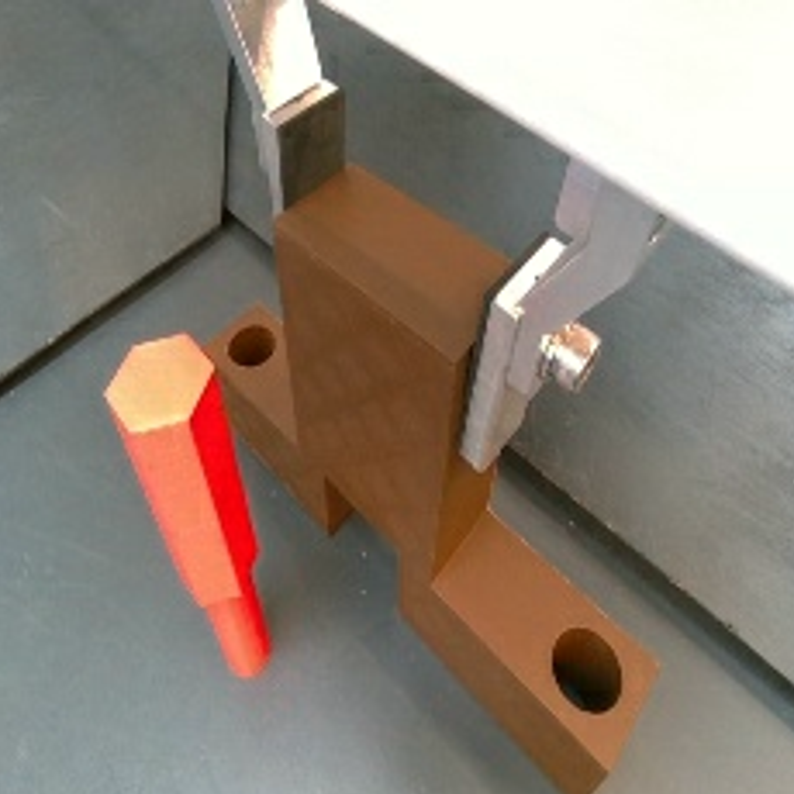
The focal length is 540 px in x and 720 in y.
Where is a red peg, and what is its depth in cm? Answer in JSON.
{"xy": [163, 402], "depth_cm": 10.9}
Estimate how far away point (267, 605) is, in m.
0.20
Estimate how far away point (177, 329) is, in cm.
27.5
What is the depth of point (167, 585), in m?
0.20
